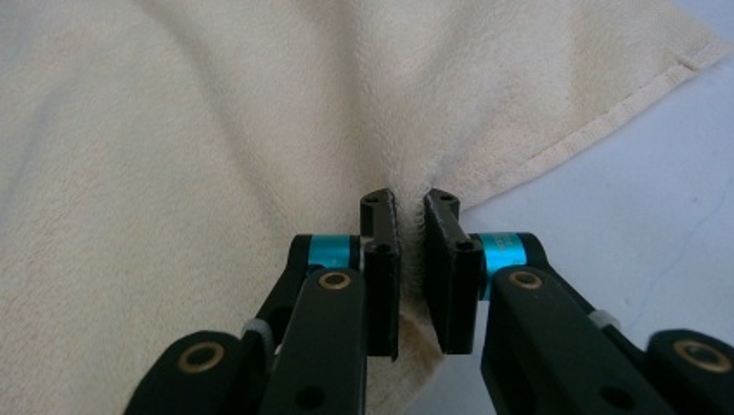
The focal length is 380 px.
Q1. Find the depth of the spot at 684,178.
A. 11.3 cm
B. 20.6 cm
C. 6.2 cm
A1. A.

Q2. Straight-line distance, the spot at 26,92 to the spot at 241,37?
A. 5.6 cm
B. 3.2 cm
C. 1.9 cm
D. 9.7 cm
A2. D.

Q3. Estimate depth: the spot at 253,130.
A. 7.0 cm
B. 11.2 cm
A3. B.

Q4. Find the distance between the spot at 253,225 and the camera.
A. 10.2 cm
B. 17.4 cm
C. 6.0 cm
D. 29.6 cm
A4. A.

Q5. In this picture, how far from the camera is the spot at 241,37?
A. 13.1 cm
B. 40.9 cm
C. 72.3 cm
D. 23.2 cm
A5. A.

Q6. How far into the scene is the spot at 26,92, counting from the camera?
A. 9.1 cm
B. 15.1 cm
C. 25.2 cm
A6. B.

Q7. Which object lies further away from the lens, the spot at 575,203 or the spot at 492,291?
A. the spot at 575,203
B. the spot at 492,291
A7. A.

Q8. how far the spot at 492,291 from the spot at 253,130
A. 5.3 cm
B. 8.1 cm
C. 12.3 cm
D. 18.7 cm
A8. B.

